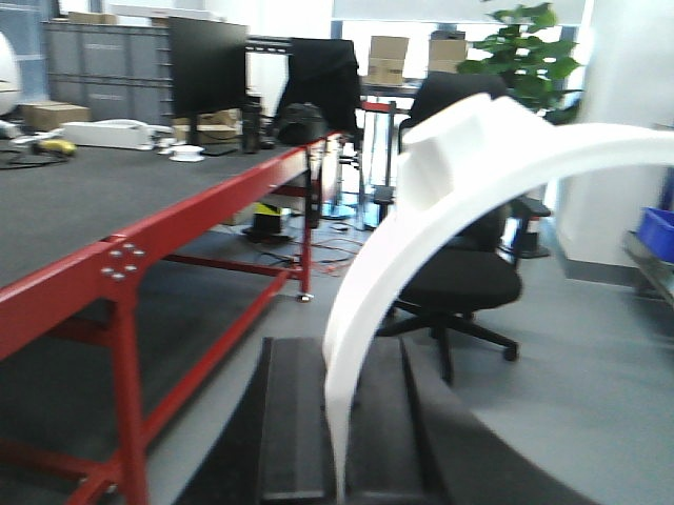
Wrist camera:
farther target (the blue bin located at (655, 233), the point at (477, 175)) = the blue bin located at (655, 233)
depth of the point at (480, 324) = 8.1 ft
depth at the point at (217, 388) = 6.3 ft
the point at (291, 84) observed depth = 8.6 ft
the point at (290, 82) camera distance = 8.6 ft
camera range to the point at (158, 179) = 4.1 ft
